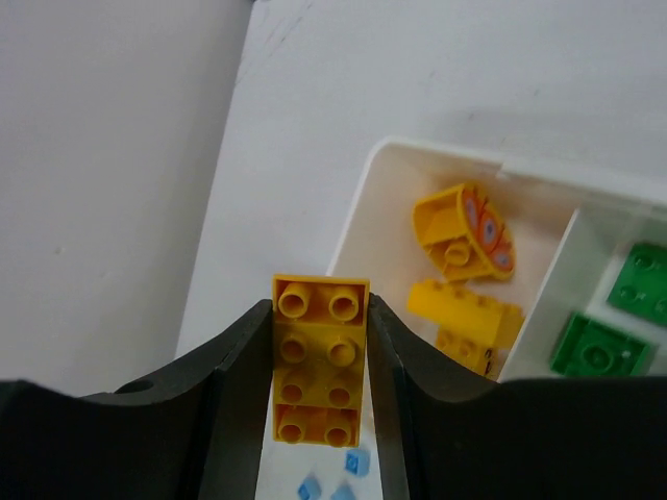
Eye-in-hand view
If you read the image row by row starting at the bottom edge, which of the green brick at (594, 349) or the small light-blue brick at (357, 458) comes up first?
A: the small light-blue brick
B: the green brick
A
If a photographer sorted just the small light-blue brick at (357, 458) and the green brick at (594, 349) into near and far layers, would the green brick at (594, 349) go in the foreground or the background?
A: the foreground
B: the background
A
In a depth image where larger numbers mean farther from the camera, which would have the larger value, the small light-blue brick at (357, 458) or the green brick at (594, 349)?
A: the small light-blue brick
B: the green brick
A
From this camera angle, which side of the green brick at (594, 349) should you search to find the small light-blue brick at (357, 458): right or left?
A: left
B: right
A
If the picture were mirrored vertically, on which side of the small light-blue brick at (357, 458) would the green brick at (594, 349) show up, left or right?
A: right
B: left
A
Rotating the picture 90 degrees counterclockwise, which would sit farther left, the green brick at (594, 349) or the small light-blue brick at (357, 458)?
A: the green brick
B: the small light-blue brick
A
